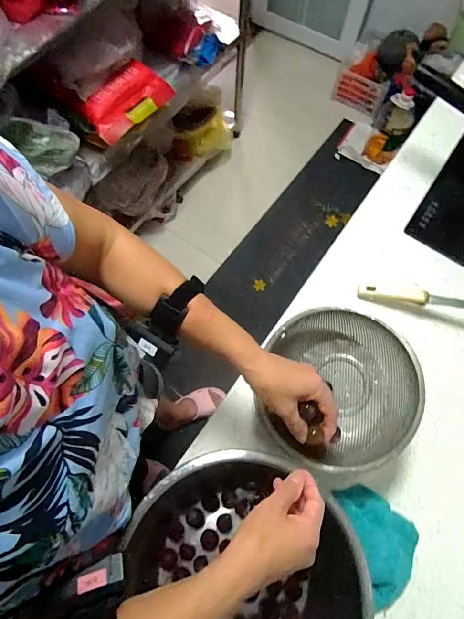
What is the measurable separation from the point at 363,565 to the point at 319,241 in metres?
1.432

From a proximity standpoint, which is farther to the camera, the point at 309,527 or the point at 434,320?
the point at 434,320

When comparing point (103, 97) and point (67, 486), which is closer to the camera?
point (67, 486)

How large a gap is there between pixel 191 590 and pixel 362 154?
1996mm

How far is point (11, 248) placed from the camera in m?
0.291

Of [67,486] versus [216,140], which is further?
[216,140]

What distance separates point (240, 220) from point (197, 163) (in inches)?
13.53

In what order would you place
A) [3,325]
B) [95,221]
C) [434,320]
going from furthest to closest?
[434,320]
[95,221]
[3,325]

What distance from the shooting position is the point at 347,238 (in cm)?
75.6

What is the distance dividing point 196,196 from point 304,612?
170.2 centimetres

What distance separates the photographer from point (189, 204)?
190.1cm

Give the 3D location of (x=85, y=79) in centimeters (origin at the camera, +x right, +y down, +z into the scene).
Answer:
(-38.5, -60.7, 99.0)

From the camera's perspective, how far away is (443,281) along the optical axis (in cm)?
73.1

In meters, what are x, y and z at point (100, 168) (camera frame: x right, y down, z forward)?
(-0.412, -0.446, 1.193)

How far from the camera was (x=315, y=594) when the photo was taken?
1.694ft

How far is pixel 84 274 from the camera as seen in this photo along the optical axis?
43.7 cm

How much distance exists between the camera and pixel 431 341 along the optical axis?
65.4cm

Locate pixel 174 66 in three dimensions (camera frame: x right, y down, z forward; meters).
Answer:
(-0.196, -0.839, 1.290)

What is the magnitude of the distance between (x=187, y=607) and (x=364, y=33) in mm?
2645

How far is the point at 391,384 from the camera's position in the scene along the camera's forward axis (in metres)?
0.549

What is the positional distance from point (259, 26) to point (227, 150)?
1051 millimetres

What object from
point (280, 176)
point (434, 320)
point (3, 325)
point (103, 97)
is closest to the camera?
point (3, 325)

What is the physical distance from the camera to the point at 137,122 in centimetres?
111.6
